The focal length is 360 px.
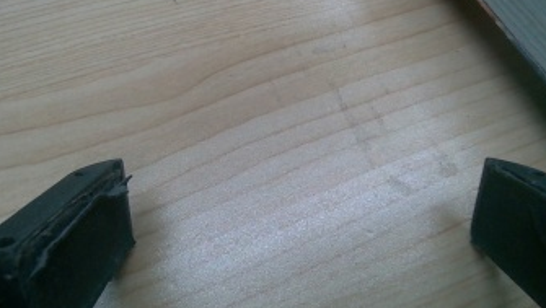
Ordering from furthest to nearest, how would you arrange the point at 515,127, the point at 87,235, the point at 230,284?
the point at 515,127 > the point at 230,284 > the point at 87,235

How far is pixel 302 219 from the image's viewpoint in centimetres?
10.2

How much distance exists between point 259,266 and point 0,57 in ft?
0.394

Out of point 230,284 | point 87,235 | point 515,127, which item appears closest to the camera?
point 87,235

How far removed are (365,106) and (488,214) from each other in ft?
0.162

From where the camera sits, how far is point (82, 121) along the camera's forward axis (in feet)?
0.376

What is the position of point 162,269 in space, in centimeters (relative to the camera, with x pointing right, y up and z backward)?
(-3.1, -3.2, -9.6)

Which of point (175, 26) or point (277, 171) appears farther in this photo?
point (175, 26)

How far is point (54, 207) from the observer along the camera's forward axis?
0.062 metres

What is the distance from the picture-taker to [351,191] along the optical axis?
105mm

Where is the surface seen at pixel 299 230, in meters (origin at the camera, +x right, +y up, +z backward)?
(0.007, -0.022, -0.101)

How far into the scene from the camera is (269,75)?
122 millimetres

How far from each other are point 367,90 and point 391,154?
0.024 metres

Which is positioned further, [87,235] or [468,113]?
[468,113]

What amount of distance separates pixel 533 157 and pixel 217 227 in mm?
99

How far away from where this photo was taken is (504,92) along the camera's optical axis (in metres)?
0.121

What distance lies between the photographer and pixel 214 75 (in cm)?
12.2

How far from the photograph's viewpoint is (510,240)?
0.077m

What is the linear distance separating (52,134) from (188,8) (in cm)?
6.7

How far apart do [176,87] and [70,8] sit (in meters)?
0.059

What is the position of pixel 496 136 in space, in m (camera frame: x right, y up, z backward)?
(0.071, 0.006, -0.114)

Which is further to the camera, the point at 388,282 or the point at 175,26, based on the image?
the point at 175,26

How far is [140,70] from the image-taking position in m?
0.123
